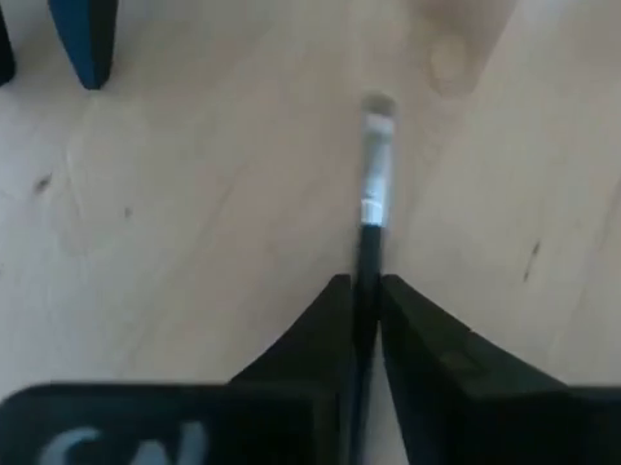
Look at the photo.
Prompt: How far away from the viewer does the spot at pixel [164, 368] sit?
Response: 89 mm

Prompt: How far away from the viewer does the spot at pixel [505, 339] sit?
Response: 91 mm

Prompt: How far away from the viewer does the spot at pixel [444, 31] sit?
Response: 95 mm

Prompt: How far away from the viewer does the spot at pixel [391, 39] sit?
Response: 94 mm

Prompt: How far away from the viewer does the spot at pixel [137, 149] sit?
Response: 91 mm

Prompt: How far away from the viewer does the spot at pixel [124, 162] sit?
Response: 92 mm

